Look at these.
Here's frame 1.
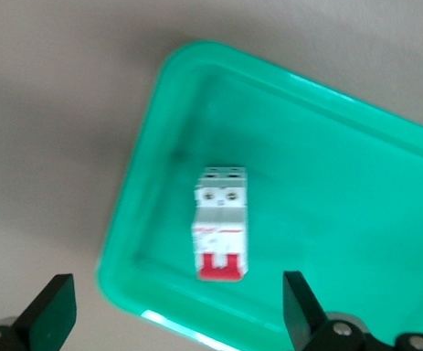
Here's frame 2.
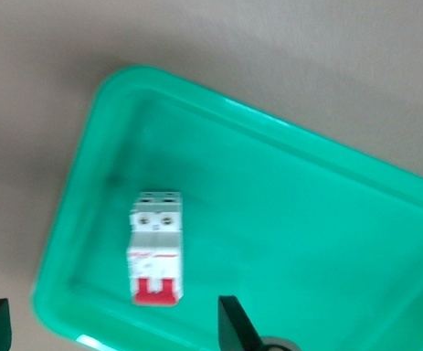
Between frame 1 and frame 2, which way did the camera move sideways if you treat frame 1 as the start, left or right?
Right
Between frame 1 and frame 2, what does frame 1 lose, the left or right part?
Right
